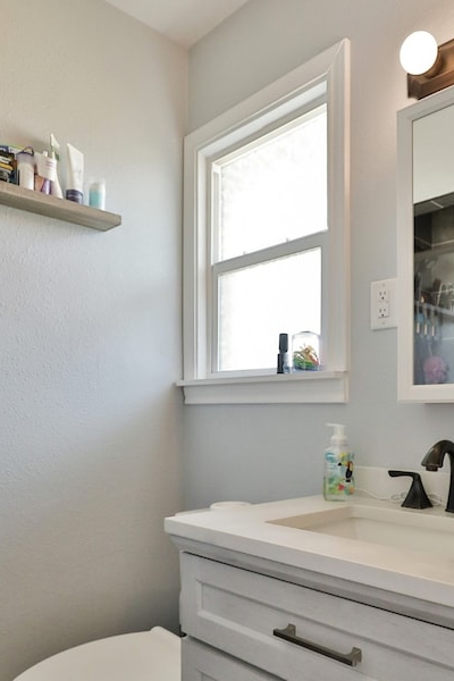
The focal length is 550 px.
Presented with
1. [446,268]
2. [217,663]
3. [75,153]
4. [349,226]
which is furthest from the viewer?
[75,153]

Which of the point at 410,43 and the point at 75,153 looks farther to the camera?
the point at 75,153

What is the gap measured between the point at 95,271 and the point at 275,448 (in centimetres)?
85

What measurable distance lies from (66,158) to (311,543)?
148cm

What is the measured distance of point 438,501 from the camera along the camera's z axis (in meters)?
1.23

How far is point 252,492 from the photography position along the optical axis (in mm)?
1794

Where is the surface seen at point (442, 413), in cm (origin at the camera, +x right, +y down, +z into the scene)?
(51, 17, 127)

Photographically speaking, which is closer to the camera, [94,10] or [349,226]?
[349,226]

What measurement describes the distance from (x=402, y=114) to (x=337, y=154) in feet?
0.84

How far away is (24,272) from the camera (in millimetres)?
1788

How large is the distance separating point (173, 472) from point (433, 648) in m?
1.49

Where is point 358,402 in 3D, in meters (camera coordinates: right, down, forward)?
(0.36, 0.17, 1.48)

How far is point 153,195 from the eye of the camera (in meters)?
2.14

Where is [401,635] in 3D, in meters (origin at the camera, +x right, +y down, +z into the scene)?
(0.24, 0.40, 0.71)

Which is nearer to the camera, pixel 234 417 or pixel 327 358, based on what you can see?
pixel 327 358

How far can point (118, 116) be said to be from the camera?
2064 mm

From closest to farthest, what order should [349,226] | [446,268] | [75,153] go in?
1. [446,268]
2. [349,226]
3. [75,153]

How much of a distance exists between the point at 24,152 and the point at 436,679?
171 centimetres

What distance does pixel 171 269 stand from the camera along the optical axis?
217cm

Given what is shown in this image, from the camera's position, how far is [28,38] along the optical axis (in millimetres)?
1877

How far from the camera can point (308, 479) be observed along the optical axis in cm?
161

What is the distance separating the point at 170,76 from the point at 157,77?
0.07 m

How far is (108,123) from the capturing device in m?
2.03
